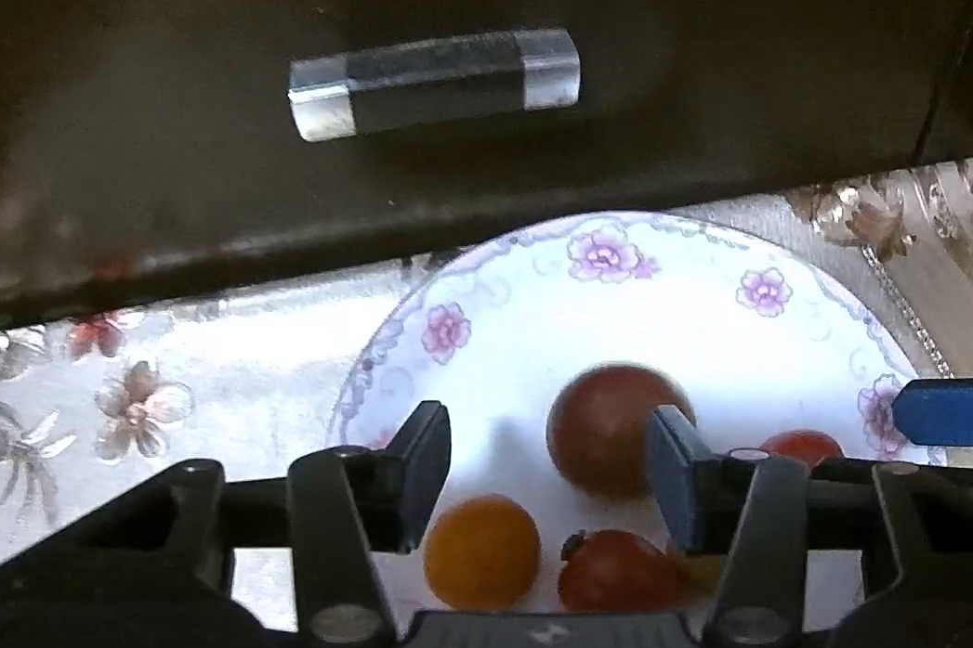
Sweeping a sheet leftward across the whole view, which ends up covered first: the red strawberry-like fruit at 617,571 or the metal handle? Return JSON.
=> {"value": "the red strawberry-like fruit"}
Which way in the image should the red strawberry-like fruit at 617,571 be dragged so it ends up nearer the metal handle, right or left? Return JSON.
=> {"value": "left"}
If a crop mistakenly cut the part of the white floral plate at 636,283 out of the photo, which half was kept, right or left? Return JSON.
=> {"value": "left"}
